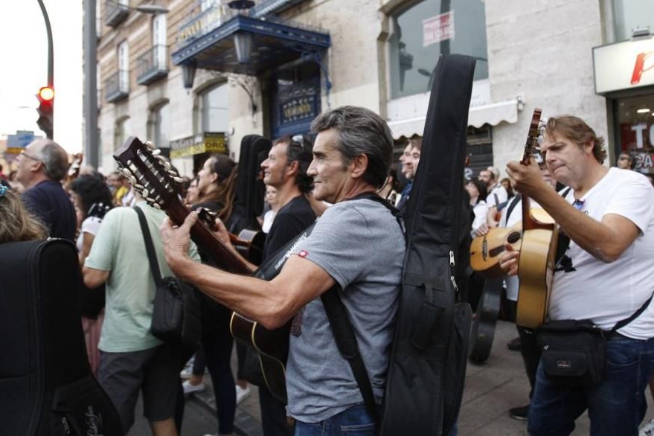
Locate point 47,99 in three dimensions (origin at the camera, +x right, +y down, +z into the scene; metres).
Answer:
(-4.47, -1.90, 8.01)

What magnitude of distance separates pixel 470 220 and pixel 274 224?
73.1 inches

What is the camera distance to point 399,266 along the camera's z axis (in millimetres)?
1603

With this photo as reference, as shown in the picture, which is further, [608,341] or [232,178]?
[232,178]

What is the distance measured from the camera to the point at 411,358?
60.6 inches

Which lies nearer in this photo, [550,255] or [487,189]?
[550,255]

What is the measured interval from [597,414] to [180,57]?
1288 centimetres

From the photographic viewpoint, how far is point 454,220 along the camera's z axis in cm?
161

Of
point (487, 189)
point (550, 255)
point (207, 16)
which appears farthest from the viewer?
point (207, 16)

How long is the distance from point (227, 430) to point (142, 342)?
3.35ft

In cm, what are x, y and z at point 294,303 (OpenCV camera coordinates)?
(-9, 24, 142)

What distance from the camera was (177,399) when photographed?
3.17 metres

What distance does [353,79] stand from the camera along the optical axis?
11.4 meters

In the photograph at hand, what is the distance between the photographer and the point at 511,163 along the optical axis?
190cm

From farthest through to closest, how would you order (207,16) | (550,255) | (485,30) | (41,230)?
(207,16), (485,30), (550,255), (41,230)

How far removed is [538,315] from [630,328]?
36 cm

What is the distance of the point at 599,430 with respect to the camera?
211cm

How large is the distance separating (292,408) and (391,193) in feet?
9.90

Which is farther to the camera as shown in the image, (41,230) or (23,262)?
(41,230)

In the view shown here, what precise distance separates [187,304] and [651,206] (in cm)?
231

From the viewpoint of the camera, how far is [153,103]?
18.9 m

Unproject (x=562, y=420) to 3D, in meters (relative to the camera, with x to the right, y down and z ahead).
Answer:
(1.06, 0.91, 2.28)

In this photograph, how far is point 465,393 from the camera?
165 inches
